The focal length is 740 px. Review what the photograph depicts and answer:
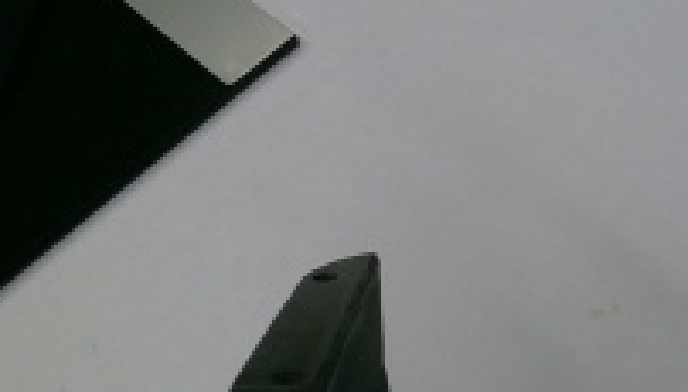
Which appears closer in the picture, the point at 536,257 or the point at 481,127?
the point at 536,257

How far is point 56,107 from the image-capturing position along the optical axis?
26.6 centimetres

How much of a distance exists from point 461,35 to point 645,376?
0.128m

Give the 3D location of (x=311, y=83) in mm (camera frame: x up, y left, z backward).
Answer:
(36, 9, -253)

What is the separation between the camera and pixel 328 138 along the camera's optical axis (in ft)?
0.788

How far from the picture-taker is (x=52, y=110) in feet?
0.871

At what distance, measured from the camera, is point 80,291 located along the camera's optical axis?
0.757 ft

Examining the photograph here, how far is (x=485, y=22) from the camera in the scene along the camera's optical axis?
25.1 cm

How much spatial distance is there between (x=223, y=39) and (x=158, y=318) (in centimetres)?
10.1

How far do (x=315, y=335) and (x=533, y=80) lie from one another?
17.6cm

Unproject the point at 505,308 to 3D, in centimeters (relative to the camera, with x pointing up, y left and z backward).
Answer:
(-3.1, -4.5, -20.0)

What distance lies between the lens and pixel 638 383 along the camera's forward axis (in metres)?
0.182

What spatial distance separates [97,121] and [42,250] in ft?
0.152

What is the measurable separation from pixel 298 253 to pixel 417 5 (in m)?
0.099

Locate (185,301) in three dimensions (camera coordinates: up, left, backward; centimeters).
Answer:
(-3.1, 4.4, -22.2)

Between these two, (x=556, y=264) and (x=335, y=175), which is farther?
(x=335, y=175)

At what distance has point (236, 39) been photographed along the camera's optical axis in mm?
268

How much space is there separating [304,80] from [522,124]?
0.242 feet

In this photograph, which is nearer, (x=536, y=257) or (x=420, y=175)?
(x=536, y=257)

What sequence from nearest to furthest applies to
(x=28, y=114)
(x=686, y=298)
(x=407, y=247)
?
(x=686, y=298) < (x=407, y=247) < (x=28, y=114)

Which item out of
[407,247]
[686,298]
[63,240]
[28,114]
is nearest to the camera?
[686,298]

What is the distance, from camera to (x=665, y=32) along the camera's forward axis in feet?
0.773

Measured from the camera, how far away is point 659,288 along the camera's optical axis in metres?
0.193
